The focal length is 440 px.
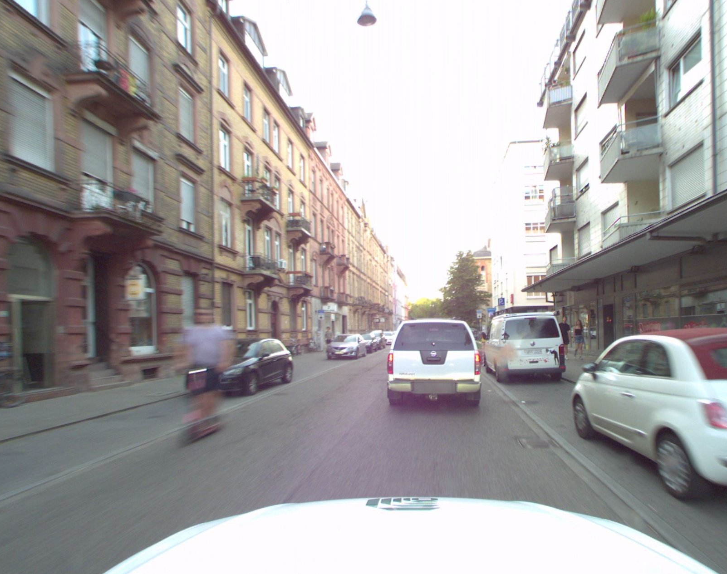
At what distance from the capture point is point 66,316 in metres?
11.7

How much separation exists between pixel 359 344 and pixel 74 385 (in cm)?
1560

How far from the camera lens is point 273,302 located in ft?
87.1

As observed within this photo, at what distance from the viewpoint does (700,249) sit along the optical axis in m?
11.0

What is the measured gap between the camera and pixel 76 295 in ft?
39.2

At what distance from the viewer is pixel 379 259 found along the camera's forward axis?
2892 inches

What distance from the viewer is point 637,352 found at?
459 centimetres

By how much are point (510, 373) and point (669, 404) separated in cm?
827

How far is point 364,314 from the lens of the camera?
56629 mm

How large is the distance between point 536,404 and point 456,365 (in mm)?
2219

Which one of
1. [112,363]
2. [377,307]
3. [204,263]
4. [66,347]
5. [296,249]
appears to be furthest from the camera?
[377,307]

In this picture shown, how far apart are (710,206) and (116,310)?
48.7 ft

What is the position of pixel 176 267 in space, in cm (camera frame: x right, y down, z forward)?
(-670, -64, 1673)

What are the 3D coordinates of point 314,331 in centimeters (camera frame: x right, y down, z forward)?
(-356, 339, 3372)

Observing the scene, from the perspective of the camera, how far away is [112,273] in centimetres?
1351

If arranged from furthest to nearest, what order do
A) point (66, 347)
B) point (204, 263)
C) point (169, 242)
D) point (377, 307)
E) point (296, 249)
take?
point (377, 307), point (296, 249), point (204, 263), point (169, 242), point (66, 347)

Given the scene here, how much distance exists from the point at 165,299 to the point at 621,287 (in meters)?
16.5

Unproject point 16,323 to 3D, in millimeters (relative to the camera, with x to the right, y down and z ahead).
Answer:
(-7837, 881, 10624)

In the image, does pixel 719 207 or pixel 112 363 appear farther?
pixel 112 363

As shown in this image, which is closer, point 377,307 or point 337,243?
point 337,243

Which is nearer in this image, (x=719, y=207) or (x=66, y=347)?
(x=719, y=207)

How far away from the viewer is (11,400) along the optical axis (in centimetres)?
960

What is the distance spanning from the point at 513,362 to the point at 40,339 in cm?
1249
